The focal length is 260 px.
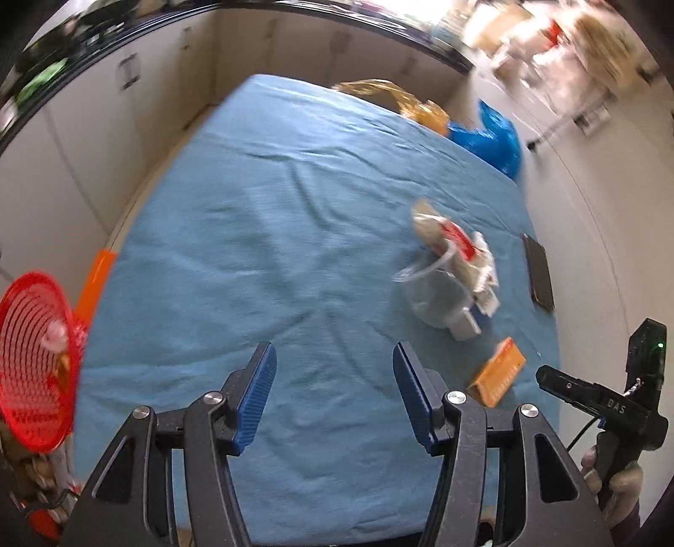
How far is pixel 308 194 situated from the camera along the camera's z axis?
0.297 m

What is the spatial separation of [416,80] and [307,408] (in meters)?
1.593

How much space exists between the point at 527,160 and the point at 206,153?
0.906 metres

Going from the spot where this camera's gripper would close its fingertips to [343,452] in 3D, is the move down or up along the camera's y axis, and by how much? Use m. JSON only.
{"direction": "down", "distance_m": 0.121}

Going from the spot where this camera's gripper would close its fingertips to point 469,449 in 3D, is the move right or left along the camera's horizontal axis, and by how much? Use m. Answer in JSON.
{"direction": "right", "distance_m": 0.036}

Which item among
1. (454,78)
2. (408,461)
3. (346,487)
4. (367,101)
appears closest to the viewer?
(346,487)

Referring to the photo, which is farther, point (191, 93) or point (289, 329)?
point (191, 93)

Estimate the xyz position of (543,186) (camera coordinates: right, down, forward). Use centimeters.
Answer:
(62.4, -28.3, 55.4)

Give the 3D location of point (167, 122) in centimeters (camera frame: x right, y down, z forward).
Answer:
(-84.1, -79.2, 91.3)

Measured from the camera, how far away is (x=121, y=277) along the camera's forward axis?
188 mm

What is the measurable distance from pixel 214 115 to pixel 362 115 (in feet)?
0.882

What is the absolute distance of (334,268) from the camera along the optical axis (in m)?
0.268

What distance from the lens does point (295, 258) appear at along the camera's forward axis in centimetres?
25.8

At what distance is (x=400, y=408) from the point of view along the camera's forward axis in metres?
0.229

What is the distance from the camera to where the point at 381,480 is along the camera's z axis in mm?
193

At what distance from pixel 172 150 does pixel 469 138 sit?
4.634 ft

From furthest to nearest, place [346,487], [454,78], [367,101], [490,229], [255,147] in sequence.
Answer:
[454,78] → [367,101] → [490,229] → [255,147] → [346,487]

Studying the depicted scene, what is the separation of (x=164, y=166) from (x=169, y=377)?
4.304 feet

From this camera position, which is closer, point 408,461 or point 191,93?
point 408,461

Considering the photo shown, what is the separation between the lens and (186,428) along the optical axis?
5.7 cm

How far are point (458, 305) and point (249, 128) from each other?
1.200ft

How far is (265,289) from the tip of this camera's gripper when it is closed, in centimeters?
12.7

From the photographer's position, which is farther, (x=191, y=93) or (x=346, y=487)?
(x=191, y=93)

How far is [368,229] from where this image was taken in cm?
30.4

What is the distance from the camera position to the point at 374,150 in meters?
0.378

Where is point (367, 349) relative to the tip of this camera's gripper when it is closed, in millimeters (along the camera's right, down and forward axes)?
(31, 33, 114)

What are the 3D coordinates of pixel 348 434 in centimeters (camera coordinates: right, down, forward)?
(1.1, 14.0, 20.5)
